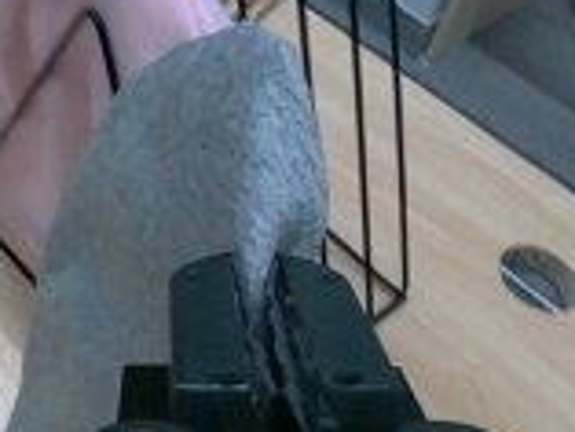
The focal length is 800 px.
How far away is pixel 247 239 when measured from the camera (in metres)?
0.113

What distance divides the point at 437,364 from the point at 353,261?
7.4cm

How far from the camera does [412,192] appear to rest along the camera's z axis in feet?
1.673

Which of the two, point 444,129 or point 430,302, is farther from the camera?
point 444,129

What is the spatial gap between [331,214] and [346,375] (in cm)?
39.8

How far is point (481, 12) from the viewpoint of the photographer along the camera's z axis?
1.733 m

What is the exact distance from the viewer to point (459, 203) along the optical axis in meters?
0.514

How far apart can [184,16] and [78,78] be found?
6.2cm

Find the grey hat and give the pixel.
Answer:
(181, 199)

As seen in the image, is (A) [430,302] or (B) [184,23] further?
(A) [430,302]

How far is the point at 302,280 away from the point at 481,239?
1.336 ft

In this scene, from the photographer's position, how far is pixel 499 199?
1.722 feet

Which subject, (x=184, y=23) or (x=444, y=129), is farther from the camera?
(x=444, y=129)

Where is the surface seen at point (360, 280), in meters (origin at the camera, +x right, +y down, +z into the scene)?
(0.039, 0.036, 0.447)

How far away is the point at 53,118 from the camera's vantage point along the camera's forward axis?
31.7cm

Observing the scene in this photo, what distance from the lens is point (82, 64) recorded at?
0.922 ft

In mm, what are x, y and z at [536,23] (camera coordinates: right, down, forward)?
(539, -420, 1870)

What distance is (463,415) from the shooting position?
0.404m

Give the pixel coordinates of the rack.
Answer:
(360,108)
